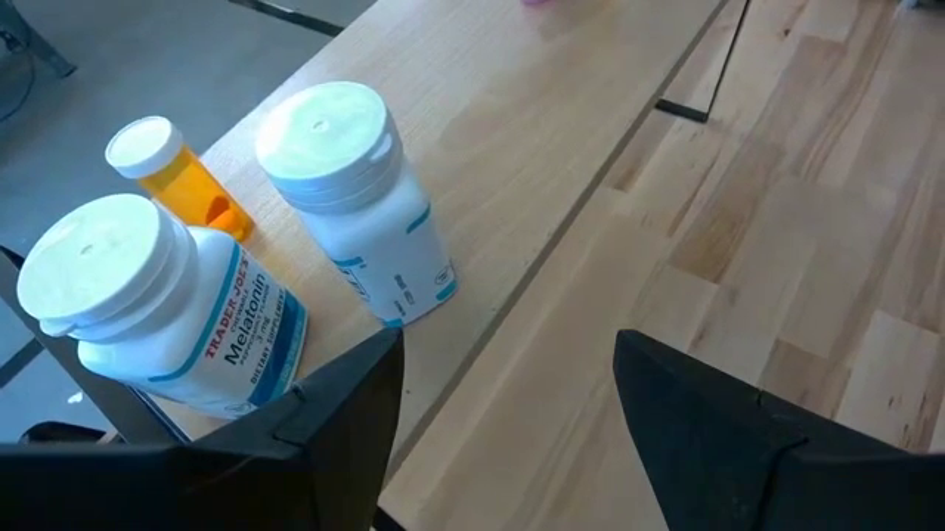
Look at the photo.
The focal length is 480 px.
To make the centring error on the slim translucent orange bottle located at (149, 155) worse, should the camera be rotated left or right?
A. left
B. right
B
The arm sets a ruler down so it separates the small white bottle located at (330, 149) from the slim translucent orange bottle located at (149, 155). Which side of the ruler is the small white bottle located at (330, 149) on in the image, left or right?
A. right
B. left
A
To slip past the small white bottle located at (330, 149) without contact, should the gripper travel along the left or right part of the frame?
A. right
B. left
A
